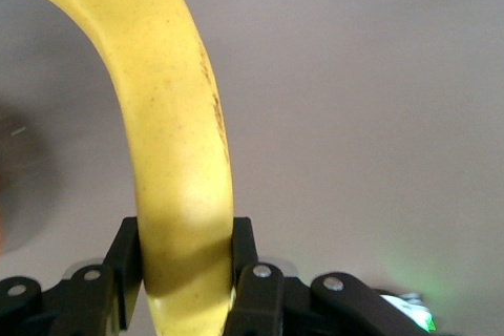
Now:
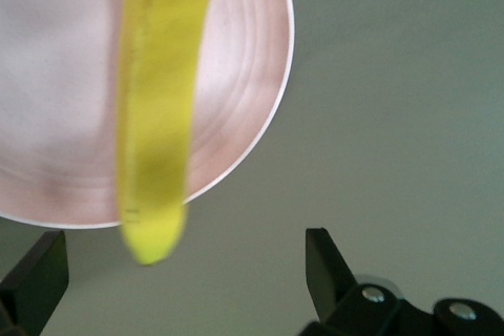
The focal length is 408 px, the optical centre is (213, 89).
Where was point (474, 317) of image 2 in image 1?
on the gripper
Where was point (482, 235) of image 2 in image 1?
out of view
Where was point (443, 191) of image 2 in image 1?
out of view
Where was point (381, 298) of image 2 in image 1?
on the gripper
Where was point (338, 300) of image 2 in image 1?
on the gripper
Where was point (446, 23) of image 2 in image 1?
out of view
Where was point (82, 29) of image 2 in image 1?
out of view
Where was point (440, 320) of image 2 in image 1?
on the gripper
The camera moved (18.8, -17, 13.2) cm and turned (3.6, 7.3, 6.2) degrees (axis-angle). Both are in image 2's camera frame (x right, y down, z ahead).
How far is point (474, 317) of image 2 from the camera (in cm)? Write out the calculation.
In image 1: it moves with the camera, so can't triangulate
Depth ≈ 9.2 cm
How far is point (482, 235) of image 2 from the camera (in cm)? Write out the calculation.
In image 1: out of view, so can't triangulate
Depth ≈ 37.8 cm
